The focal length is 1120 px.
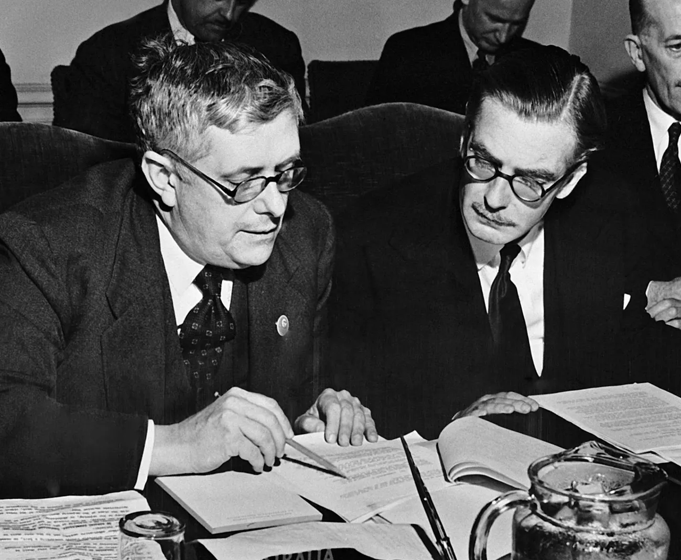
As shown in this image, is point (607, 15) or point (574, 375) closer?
point (574, 375)

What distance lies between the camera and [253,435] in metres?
1.29

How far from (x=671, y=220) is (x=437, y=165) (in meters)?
0.49

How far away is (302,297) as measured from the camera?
1.78 metres

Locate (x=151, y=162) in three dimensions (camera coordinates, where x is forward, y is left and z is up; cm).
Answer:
(156, 26, 16)

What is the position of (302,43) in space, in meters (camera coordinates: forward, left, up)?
(2.44, 0.08, 0.51)

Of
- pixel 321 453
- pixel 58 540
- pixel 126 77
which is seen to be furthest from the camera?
pixel 126 77

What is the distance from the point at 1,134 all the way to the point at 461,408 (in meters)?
0.88

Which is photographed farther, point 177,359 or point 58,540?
point 177,359

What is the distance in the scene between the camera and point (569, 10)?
2.36 m

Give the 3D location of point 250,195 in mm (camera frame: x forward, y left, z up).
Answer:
(1551, 124, 117)

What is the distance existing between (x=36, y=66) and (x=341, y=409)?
3.90ft

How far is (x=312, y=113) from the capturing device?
248 centimetres

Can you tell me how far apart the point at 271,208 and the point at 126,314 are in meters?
0.26

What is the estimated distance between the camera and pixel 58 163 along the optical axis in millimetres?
1717

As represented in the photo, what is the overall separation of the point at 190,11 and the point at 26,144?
2.56 feet

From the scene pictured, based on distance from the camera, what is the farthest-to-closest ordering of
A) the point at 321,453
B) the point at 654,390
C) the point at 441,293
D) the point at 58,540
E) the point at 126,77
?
the point at 126,77 > the point at 441,293 > the point at 654,390 > the point at 321,453 > the point at 58,540

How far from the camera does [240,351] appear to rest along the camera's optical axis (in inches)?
69.5

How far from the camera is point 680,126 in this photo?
216 cm

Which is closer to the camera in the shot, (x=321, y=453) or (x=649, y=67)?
(x=321, y=453)

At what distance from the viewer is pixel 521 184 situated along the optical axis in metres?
1.85

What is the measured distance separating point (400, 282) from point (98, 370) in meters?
0.59

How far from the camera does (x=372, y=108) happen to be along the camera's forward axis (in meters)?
2.06
